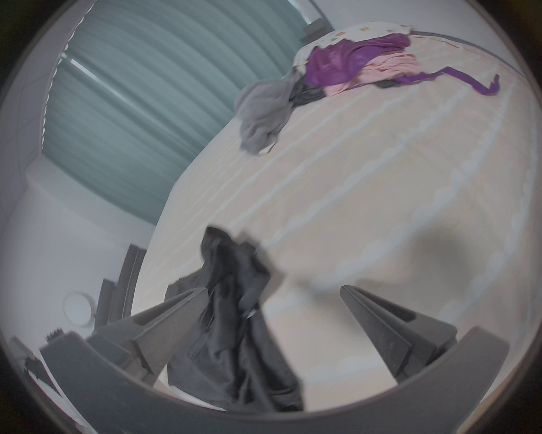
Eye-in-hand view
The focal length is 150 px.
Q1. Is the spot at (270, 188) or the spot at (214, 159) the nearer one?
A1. the spot at (270, 188)

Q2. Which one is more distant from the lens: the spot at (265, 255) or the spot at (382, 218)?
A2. the spot at (265, 255)

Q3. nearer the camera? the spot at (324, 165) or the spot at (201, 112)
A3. the spot at (324, 165)

